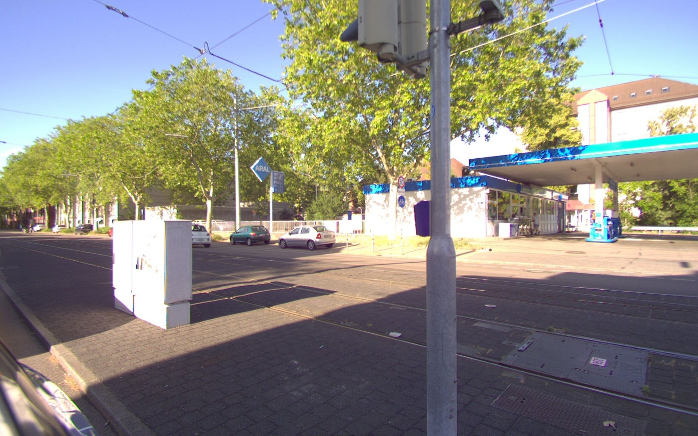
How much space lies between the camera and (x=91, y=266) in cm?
1217

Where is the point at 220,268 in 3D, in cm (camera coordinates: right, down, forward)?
(-376, 153, 1112)

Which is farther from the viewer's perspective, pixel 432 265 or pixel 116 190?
pixel 116 190

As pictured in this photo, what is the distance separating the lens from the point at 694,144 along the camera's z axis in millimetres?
16361

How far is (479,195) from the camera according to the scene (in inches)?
905

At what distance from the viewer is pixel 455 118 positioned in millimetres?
1852

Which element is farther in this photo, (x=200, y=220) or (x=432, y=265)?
(x=200, y=220)

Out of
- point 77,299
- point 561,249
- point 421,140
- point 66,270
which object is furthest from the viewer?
point 421,140

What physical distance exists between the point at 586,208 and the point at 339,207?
34588 millimetres

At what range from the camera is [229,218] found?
5067 centimetres

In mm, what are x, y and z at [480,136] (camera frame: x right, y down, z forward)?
(7874, -4536, 20940)

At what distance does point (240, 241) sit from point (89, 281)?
707 inches

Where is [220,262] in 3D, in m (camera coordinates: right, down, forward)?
(-4.36, 1.59, 12.87)

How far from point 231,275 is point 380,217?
1950 cm

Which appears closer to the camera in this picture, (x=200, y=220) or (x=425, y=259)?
(x=425, y=259)

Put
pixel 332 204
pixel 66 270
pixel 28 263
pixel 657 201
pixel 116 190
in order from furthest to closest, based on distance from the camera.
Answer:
pixel 116 190, pixel 657 201, pixel 332 204, pixel 28 263, pixel 66 270

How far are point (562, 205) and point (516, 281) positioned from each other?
38.5 meters

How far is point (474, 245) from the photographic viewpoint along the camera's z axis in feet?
62.2

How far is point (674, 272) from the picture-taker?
35.6 feet

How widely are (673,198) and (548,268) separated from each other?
45.3 metres

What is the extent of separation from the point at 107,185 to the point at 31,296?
47.2m

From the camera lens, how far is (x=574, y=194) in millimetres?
56136

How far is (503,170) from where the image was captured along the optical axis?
23.8 m
